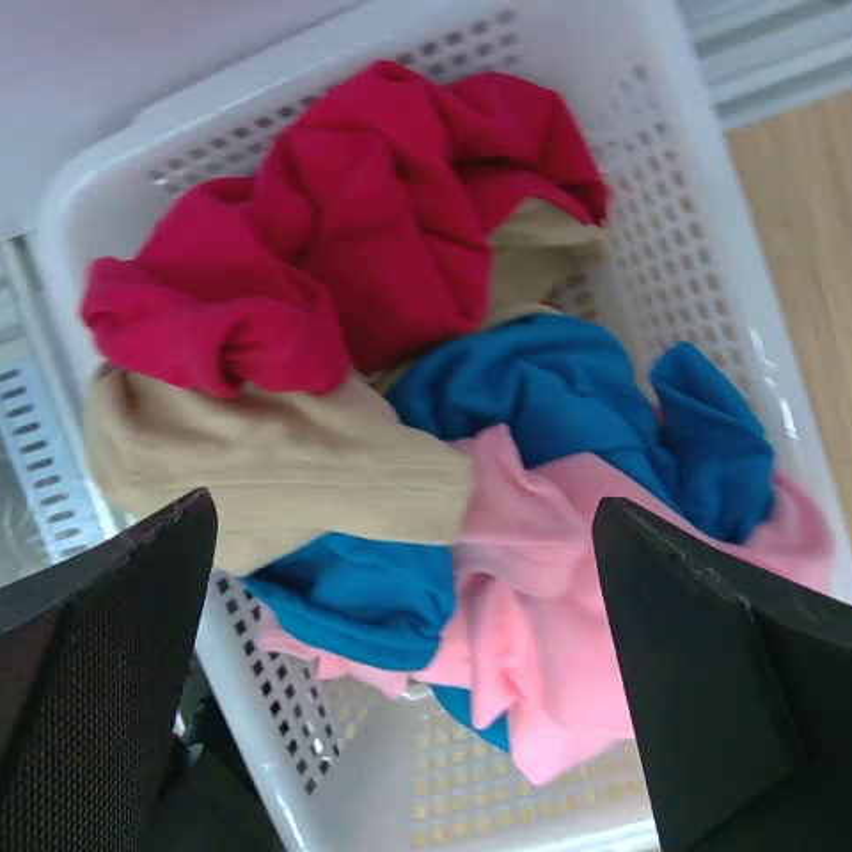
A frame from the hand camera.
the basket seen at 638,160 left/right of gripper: right
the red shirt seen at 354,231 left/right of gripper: left
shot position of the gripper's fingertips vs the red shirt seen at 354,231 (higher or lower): lower
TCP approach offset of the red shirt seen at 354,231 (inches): 5.5
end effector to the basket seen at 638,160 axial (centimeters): 18.4
